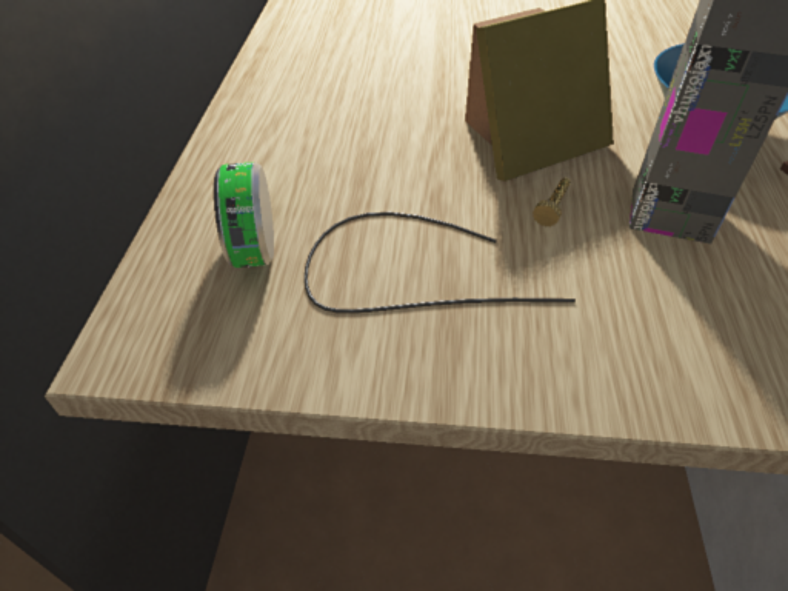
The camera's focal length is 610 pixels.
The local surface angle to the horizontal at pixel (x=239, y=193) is 27 degrees.
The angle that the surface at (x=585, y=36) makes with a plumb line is 26 degrees.
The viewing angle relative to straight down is 42 degrees.
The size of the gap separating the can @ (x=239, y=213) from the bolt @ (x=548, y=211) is 23.4 cm.
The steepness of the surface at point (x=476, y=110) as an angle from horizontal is 90 degrees.
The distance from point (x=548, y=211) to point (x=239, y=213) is 26.8 cm.
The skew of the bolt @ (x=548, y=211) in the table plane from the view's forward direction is 29 degrees.
